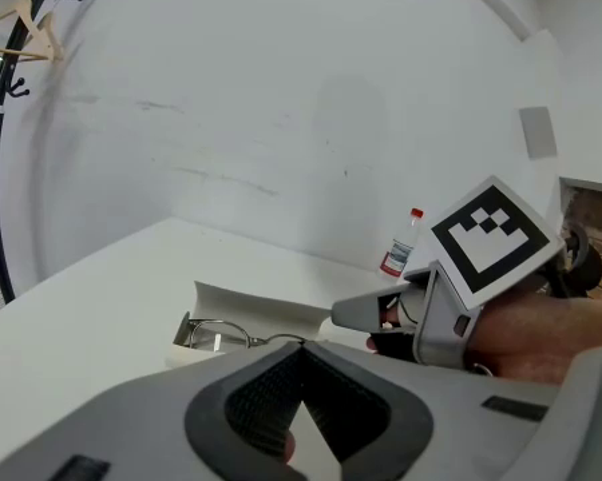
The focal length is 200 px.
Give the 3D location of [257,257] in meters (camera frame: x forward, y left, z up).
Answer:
(0.473, 0.104, -0.040)

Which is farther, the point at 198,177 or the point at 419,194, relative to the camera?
the point at 419,194

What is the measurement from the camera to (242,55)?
0.426 metres

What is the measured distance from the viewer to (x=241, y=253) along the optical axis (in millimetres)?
464

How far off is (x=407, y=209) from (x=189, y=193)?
66.8 centimetres

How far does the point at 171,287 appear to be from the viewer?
266 millimetres

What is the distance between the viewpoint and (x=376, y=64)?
1.531 feet

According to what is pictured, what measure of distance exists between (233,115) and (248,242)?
35.2 cm

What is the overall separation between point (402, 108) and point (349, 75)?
0.188m

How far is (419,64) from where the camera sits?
0.472 m

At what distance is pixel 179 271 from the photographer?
309 mm

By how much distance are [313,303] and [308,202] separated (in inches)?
11.98

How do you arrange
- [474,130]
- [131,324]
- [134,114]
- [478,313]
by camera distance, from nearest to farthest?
[478,313]
[131,324]
[134,114]
[474,130]

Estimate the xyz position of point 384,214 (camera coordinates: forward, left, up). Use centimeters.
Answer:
(60.2, -26.2, 8.1)

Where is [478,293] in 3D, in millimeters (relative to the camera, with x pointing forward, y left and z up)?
(83, -91, -28)

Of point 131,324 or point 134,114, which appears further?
point 134,114

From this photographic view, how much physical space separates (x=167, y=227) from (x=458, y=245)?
1.789 feet

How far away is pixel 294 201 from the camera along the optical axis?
560 millimetres

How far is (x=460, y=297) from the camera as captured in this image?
89 millimetres

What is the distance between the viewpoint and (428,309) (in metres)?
0.105

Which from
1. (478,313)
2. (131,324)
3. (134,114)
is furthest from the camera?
(134,114)

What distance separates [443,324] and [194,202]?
597 mm

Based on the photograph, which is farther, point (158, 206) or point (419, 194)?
point (419, 194)
